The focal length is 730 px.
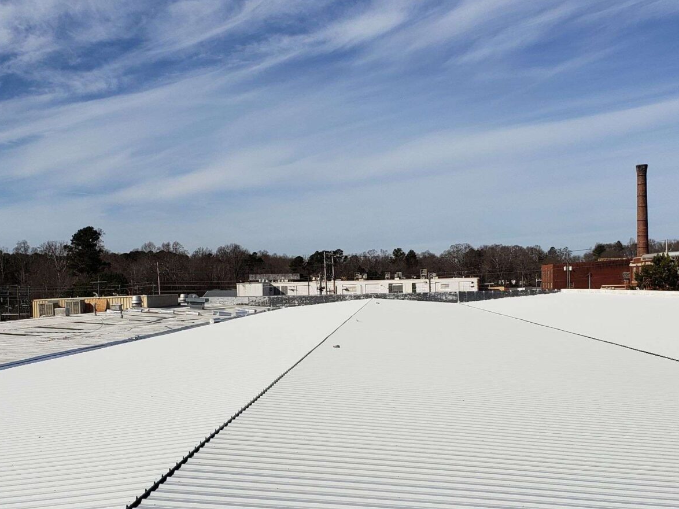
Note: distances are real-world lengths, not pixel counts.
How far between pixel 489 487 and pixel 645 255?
63635 millimetres

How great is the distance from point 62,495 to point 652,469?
16.3 feet

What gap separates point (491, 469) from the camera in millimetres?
6284

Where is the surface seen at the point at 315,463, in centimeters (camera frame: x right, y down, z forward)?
(-21, 186, 641)

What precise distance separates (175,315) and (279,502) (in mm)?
38156

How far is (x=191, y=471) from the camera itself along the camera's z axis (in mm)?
6019

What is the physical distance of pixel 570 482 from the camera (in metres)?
5.85

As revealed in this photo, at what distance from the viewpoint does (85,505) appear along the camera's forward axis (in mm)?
5249

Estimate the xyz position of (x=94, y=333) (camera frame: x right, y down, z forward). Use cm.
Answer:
(-1015, 333, 3064)

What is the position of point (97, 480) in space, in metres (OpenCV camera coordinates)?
(-1.98, 1.86, 5.92)

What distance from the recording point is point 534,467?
6.35 m

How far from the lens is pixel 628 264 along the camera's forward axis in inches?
2901

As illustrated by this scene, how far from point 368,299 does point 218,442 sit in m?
50.8

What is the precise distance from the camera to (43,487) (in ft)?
19.3

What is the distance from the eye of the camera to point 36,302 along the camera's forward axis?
59.5 m

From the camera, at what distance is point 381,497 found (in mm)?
5446

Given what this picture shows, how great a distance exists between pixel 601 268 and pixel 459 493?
71.9m
